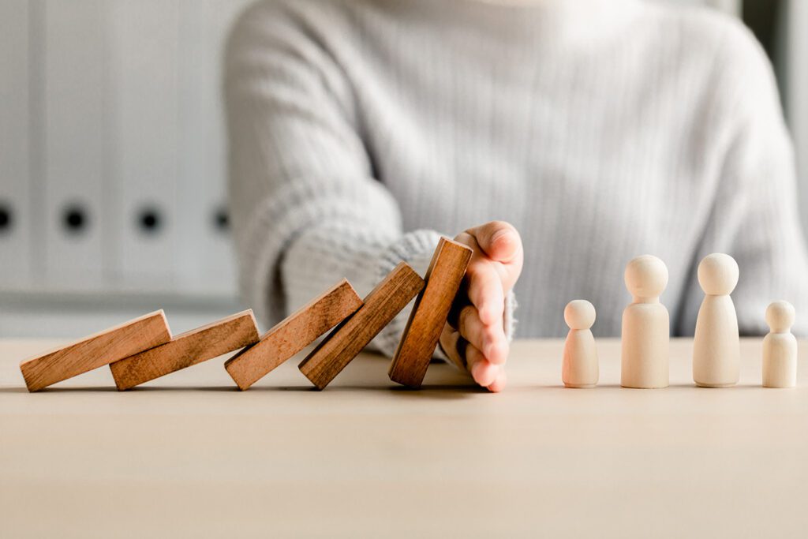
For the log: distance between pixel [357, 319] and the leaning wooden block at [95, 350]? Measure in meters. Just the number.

0.124

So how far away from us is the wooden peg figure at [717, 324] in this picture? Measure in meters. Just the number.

0.610

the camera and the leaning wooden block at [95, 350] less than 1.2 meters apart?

Yes.

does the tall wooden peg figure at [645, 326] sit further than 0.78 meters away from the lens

No.

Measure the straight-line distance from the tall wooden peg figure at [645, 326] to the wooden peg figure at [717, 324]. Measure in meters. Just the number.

0.036

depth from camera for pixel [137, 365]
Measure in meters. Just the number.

0.607

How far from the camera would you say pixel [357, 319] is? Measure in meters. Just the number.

0.594

